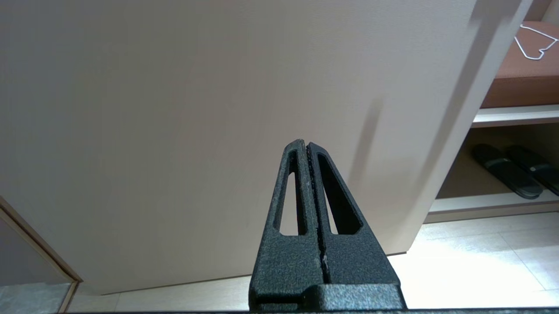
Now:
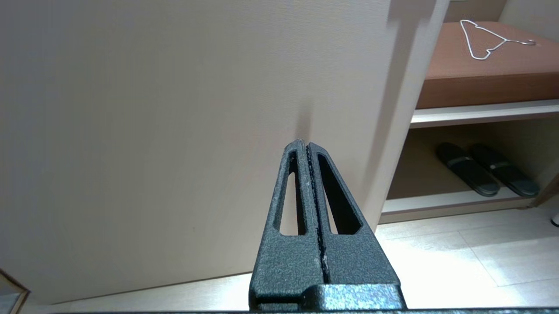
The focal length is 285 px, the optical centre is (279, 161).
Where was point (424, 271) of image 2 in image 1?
[467, 272]
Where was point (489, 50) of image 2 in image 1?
[542, 50]
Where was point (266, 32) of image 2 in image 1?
[352, 29]
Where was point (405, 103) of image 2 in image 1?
[471, 102]
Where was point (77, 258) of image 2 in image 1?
[133, 251]
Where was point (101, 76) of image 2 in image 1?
[187, 70]
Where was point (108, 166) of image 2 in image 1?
[178, 160]
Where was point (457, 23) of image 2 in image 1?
hidden
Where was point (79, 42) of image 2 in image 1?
[173, 36]
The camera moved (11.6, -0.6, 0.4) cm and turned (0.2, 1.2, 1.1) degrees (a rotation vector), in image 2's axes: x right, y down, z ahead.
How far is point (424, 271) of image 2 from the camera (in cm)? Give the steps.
Match in image 1: (467, 272)
Lens distortion: small
Without the rotation = (467, 272) rotated by (-0.2, -1.2, -1.1) degrees = (461, 268)
Disparity in x = 461 - 424 = 37 px
Pixels from centre = 461 - 279 = 182 px
Depth = (focal length × move right - pixels from centre × move ahead) / disparity = (285 × 11.6 - 182 × 0.4) / 37 = (3306 - 72.8) / 37 = 3233.2 / 37 = 87.4 cm
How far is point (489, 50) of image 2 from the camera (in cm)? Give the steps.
Match in image 1: (542, 50)
Lens distortion: small
Without the rotation = (542, 50) rotated by (-0.2, -1.2, -1.1) degrees = (529, 48)
Disparity in x = 529 - 489 = 40 px
Pixels from centre = 529 - 279 = 250 px
Depth = (focal length × move right - pixels from centre × move ahead) / disparity = (285 × 11.6 - 250 × 0.4) / 40 = (3306 - 100) / 40 = 3206 / 40 = 80.2 cm
